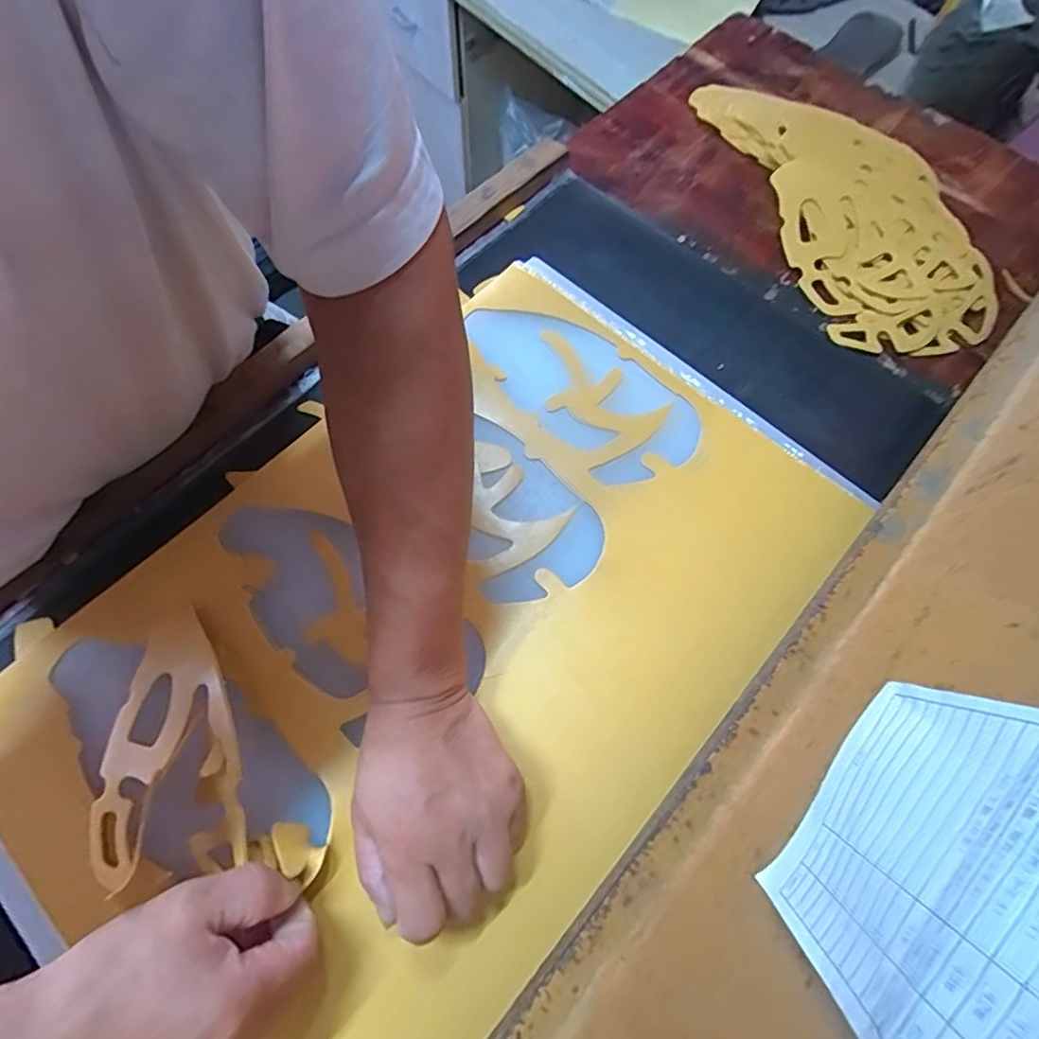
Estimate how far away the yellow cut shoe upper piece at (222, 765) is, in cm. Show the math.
Endpoints: (187, 609), (306, 891)
Physical size: about 18.8 cm
Size in the image = sqrt((306 - 187)^2 + (891 - 609)^2) = 306 px
Focal length: about 560 px
Distance from the camera = focal length * physical size / size in the image = 560 * 18.8 / 306 = 34.4 cm
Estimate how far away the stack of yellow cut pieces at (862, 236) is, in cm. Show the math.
Endpoints: (763, 92), (927, 357)
Physical size: about 32.5 cm
Size in the image = sqrt((927 - 763)^2 + (357 - 92)^2) = 312 px
Distance from the camera = focal length * physical size / size in the image = 560 * 32.5 / 312 = 58.3 cm
